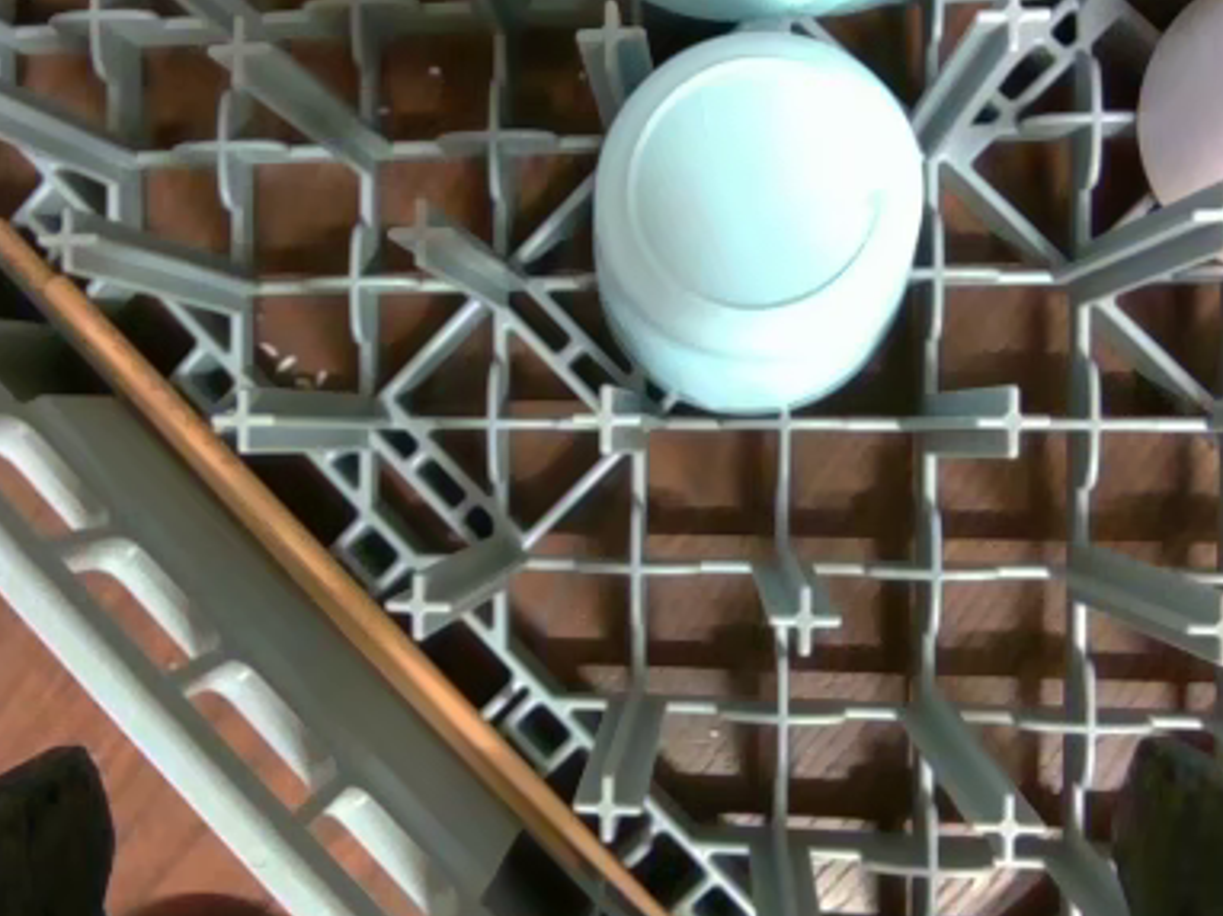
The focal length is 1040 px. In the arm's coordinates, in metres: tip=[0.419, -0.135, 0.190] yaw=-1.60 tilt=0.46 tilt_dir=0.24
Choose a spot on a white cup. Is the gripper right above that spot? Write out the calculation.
White cup: at (760, 206)
Spot straight below the gripper: (684, 592)
Error right in the image ≈ 0.017 m
Error up in the image ≈ 0.079 m
Image right, in the arm's axes = (cos(yaw), sin(yaw)) = (cos(-1.60), sin(-1.60)) = (-0.029, -1.000)
Image up, in the arm's axes = (-sin(yaw), cos(yaw)) = (1.000, -0.029)
Move = error right · image right + error up · image up = 0.017 · (-0.029, -1.000) + 0.079 · (1.000, -0.029) = (0.079, -0.019) m
Target = tip + move = (0.419, -0.135) + (0.079, -0.019) = (0.498, -0.154) m
Distance to move = √(0.079² + (-0.019)²) = 0.081 m
Lined up (within 0.02 m)? 0.081 ≥ 0.02, so no
